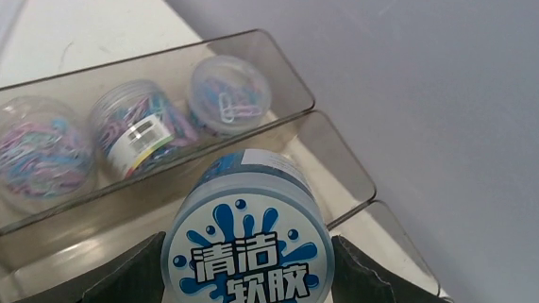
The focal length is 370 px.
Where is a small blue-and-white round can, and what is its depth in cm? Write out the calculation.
Position in the image: (248, 252)
Opposite edges: (164, 280), (321, 218)
Apparent size = sqrt((321 - 164)^2 + (280 - 218)^2) = 169 px
Physical size: about 5.9 cm
Distance from the camera = focal length * physical size / apparent size = 370 * 5.9 / 169 = 12.9 cm
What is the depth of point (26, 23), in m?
0.287
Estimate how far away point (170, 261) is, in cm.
12.8
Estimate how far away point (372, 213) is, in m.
0.321
